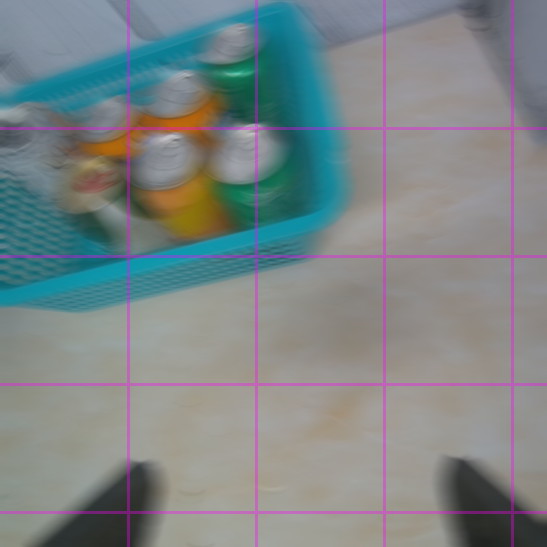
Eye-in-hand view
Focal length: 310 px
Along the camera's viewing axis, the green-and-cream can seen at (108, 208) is 0.243m out.
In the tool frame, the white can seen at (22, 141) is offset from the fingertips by 0.216m to the left, 0.079m up and 0.193m forward.
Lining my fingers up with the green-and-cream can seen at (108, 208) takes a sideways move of 0.156m to the left.
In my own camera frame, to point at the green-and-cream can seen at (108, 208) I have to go up.
